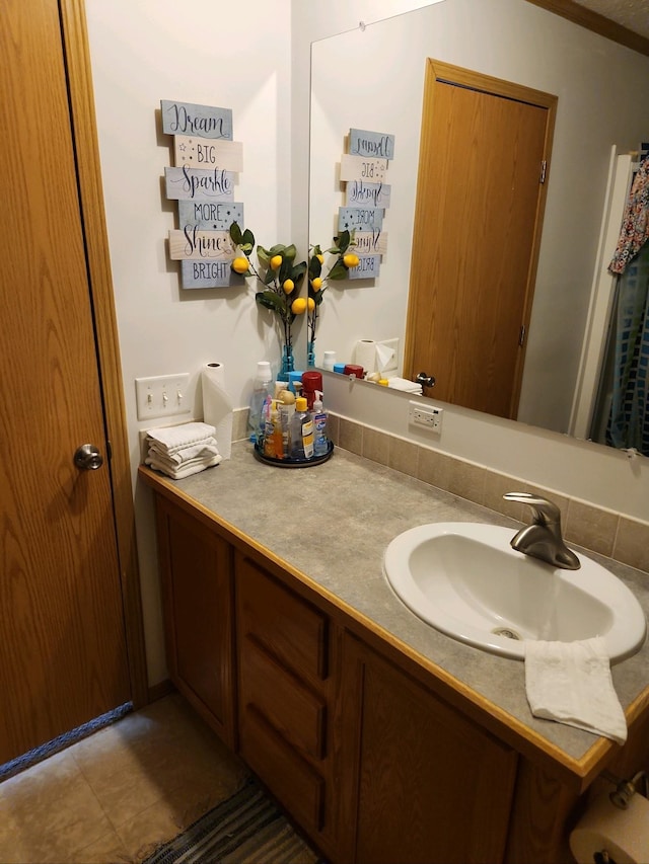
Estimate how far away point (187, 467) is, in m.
1.583
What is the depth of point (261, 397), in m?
1.818
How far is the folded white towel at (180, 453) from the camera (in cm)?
157.4
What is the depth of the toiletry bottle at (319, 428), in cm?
168.6
